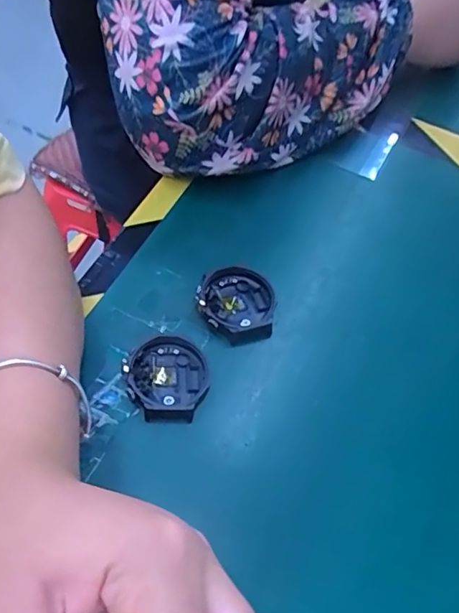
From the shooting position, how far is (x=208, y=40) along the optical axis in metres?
0.348

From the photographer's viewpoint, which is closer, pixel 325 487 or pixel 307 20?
pixel 325 487

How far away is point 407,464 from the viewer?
12.08 inches

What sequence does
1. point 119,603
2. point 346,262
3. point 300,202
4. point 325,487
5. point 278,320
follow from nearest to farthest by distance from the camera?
point 119,603
point 325,487
point 278,320
point 346,262
point 300,202

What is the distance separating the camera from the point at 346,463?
296mm

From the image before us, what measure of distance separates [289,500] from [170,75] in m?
0.274

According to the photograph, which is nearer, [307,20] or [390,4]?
[307,20]

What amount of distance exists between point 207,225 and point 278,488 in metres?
0.200

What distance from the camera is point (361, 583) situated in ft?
0.848

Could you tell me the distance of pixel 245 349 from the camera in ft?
1.077

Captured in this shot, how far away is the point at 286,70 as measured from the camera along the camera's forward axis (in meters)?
0.387

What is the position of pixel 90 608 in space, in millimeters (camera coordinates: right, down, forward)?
(-39, 86, 131)

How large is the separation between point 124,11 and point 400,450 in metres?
0.322

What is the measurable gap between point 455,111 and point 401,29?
0.537ft

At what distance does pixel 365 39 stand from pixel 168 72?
0.170 meters

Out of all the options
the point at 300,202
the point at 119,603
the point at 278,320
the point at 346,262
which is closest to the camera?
the point at 119,603

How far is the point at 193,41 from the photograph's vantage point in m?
0.346

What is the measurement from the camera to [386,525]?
278mm

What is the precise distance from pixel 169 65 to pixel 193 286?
0.138 m

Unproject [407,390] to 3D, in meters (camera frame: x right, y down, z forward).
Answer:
(0.113, 0.057, 0.342)

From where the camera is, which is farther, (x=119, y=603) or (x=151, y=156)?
(x=151, y=156)

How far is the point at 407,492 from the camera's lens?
0.294m

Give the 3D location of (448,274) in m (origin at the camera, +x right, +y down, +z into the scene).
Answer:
(0.160, -0.020, 0.412)
